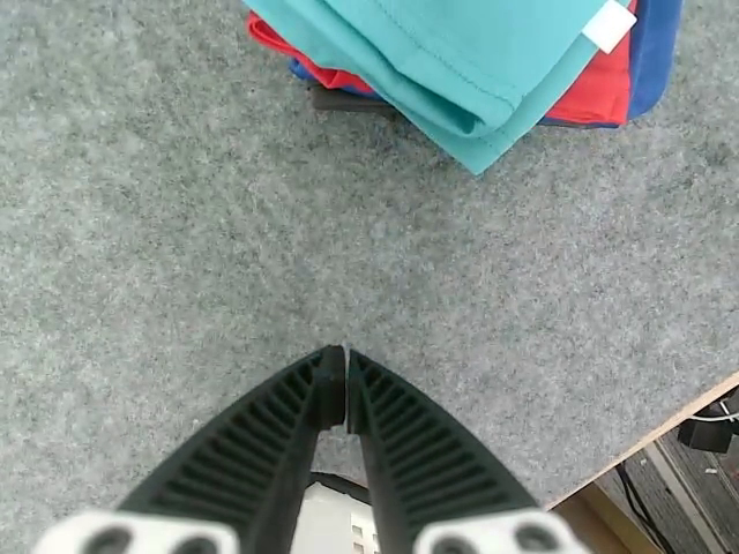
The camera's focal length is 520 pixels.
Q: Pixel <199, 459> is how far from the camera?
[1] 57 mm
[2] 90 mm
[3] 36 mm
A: [2] 90 mm
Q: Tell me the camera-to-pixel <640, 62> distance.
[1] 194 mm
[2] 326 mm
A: [1] 194 mm
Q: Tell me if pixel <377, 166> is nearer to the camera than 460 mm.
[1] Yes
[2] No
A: [1] Yes
